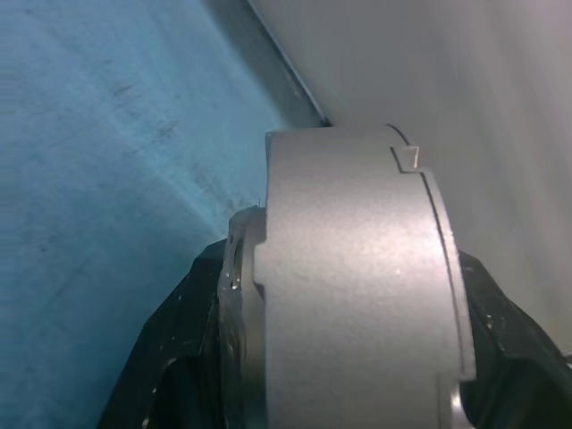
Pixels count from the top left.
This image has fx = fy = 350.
* **lens-to-surface at (x=106, y=206) distance:** 119 mm
* **the surface at (x=254, y=357) camera distance:** 64 mm
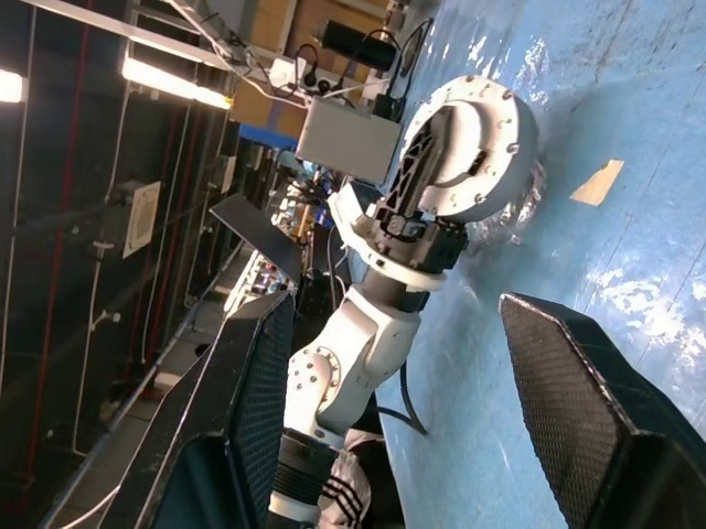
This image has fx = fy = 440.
* **lens-to-surface at (x=522, y=217) distance:** 277 mm
* **the surface at (x=546, y=431) camera distance:** 81 mm
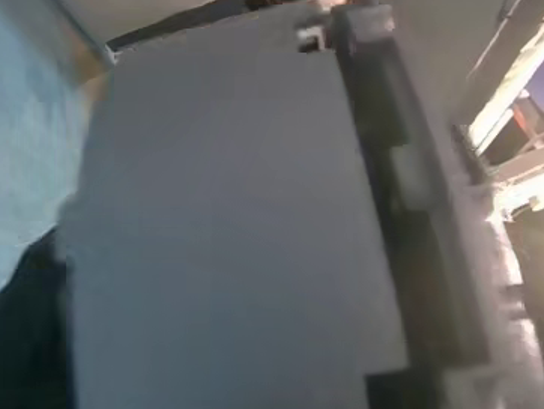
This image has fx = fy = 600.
* **lens-to-surface at (x=284, y=20) distance:** 77 mm
* **the surface at (x=98, y=170) camera distance:** 70 mm
